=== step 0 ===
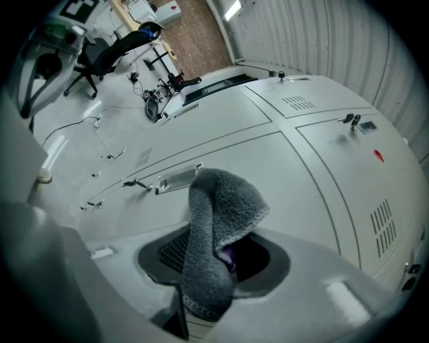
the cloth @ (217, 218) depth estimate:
7.8 cm
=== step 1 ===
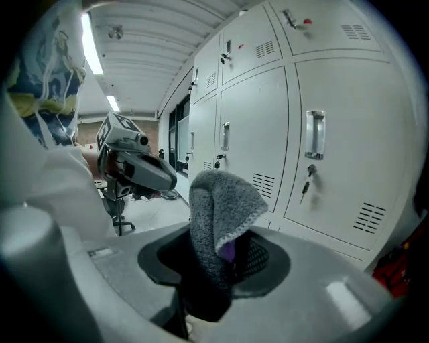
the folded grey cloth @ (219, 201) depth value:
8.2 cm
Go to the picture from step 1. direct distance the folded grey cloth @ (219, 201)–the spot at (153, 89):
381.6 cm
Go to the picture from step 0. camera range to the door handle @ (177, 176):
17.8 cm
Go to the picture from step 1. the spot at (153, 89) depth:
229.5 cm
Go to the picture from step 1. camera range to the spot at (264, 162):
26.7 cm
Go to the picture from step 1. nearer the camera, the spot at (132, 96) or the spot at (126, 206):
the spot at (126, 206)
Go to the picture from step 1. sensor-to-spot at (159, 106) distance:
347.0 cm
